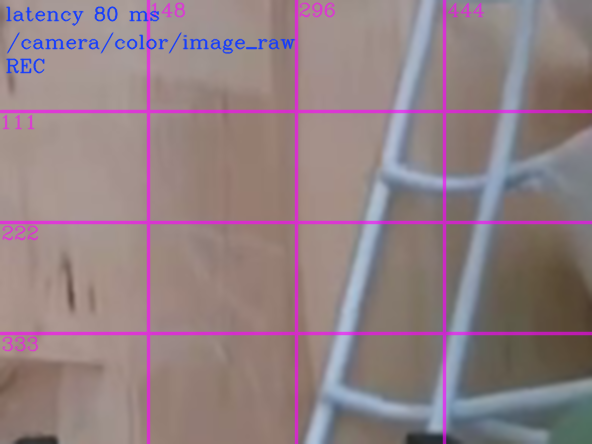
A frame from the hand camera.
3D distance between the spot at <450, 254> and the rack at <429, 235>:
9 mm
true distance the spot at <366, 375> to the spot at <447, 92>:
99 mm
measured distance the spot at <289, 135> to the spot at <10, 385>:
111 mm
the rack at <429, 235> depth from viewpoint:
302 mm
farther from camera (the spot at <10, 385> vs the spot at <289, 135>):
The spot at <289, 135>
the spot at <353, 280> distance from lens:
283 mm
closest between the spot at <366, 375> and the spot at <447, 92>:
The spot at <366, 375>
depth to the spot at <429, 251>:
300 mm
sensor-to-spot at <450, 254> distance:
303 mm
